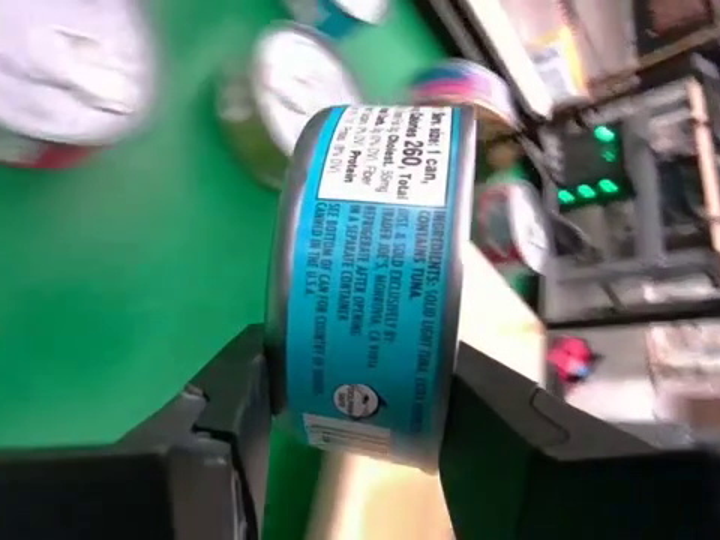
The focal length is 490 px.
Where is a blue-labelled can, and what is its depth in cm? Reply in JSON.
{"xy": [372, 255], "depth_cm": 8.4}
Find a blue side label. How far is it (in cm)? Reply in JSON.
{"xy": [377, 377], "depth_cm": 8.7}
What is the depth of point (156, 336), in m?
0.20
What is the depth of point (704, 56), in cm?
318.6
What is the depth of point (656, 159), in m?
3.10
